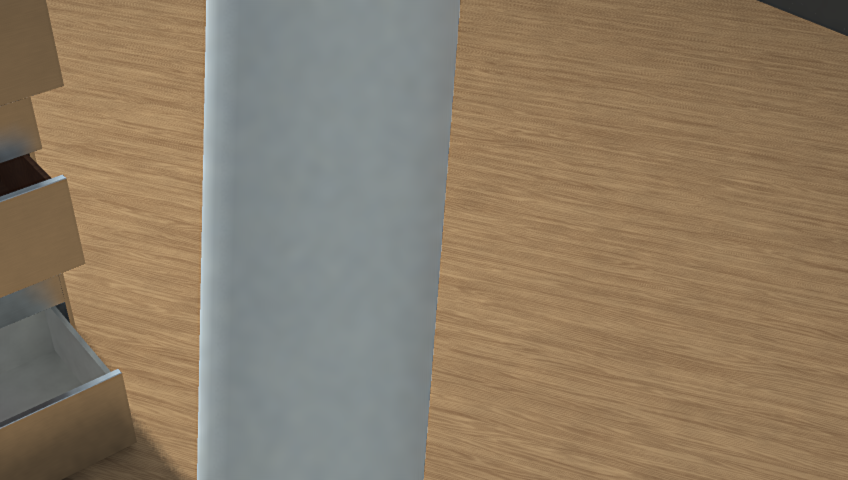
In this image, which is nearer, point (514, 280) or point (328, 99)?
point (328, 99)

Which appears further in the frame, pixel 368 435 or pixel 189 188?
pixel 189 188

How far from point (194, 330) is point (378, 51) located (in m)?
1.832

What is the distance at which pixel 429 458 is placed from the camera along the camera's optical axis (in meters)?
1.758

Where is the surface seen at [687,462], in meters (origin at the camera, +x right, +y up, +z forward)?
(0.395, -0.334, 1.746)

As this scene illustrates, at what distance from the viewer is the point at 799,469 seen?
5.683 ft

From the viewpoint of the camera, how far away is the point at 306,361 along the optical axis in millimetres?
245

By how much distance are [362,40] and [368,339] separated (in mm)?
63

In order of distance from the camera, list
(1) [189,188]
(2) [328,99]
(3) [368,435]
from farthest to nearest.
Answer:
(1) [189,188] → (3) [368,435] → (2) [328,99]

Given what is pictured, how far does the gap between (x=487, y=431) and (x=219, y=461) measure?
1.568 metres

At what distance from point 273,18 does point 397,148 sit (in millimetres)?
36

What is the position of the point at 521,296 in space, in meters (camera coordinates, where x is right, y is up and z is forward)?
(0.174, -0.101, 2.078)

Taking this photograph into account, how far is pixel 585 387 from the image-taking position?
6.176ft

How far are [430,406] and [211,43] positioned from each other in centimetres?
163.5

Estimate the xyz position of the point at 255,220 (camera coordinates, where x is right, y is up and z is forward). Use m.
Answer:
(-0.035, 0.004, 0.240)

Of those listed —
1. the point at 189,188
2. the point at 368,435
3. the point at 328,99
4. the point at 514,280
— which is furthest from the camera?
the point at 189,188

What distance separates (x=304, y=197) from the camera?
9.29 inches

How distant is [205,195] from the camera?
0.256 metres

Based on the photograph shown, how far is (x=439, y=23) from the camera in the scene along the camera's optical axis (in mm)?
239

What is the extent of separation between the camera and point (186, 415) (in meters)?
1.839

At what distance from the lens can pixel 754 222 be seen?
2260mm

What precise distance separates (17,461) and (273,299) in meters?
1.539
